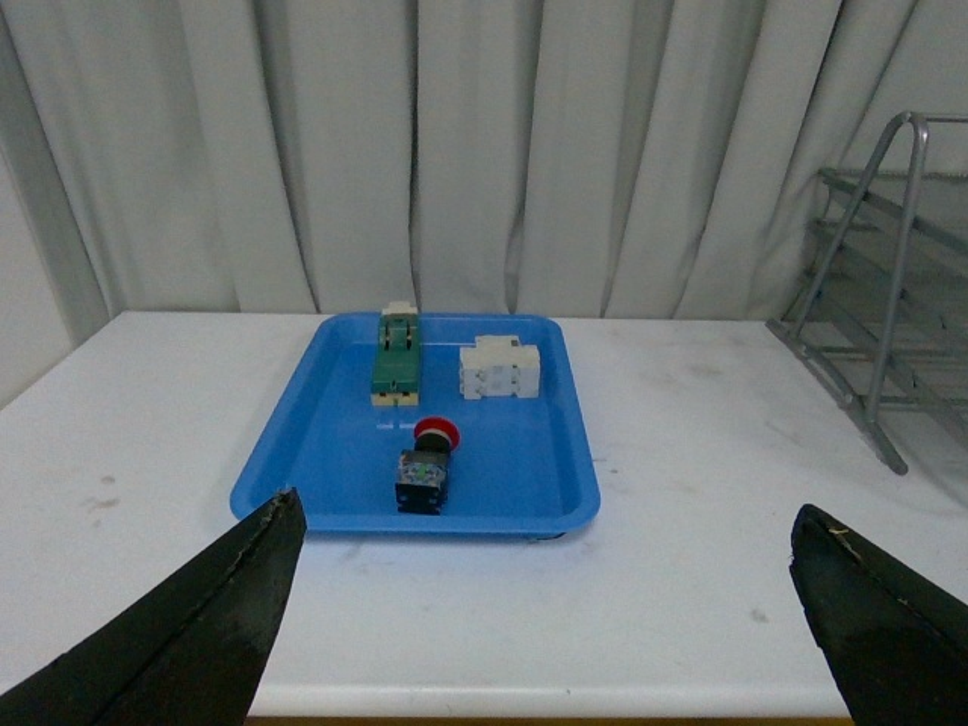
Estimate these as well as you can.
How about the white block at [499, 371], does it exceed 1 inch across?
yes
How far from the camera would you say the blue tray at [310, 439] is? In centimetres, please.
I'd say 53.6 centimetres.
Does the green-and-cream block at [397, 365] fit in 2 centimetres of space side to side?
no
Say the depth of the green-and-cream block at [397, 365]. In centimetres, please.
Around 60.0 centimetres.
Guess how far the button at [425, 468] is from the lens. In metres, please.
It's about 0.460 metres away.
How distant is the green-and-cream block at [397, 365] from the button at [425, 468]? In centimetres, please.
Around 16.6 centimetres, point to point.
